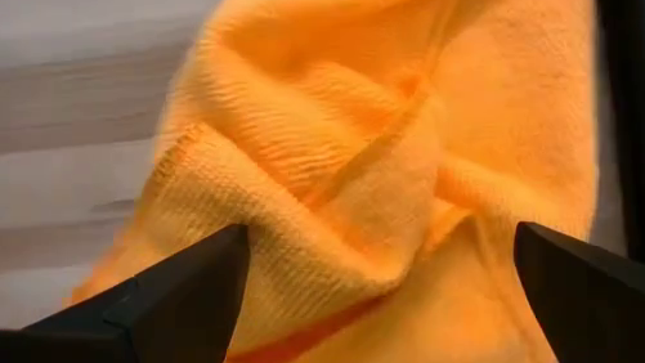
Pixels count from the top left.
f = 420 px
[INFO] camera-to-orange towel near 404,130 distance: 12.3 centimeters.
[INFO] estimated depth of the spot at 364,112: 12.8 centimeters.
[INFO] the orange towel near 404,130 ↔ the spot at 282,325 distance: 6.5 centimeters.
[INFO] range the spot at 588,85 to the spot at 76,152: 18.5 centimeters.
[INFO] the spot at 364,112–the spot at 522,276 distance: 6.3 centimeters.
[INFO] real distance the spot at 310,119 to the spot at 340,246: 3.7 centimeters.
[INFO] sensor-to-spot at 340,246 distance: 11.6 centimeters.
